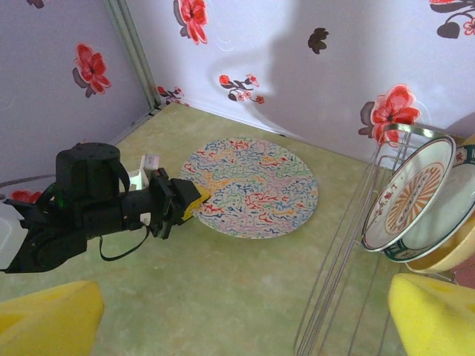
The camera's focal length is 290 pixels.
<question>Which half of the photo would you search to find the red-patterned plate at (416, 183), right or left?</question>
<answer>right</answer>
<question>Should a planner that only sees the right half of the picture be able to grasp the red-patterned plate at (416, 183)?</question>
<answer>yes</answer>
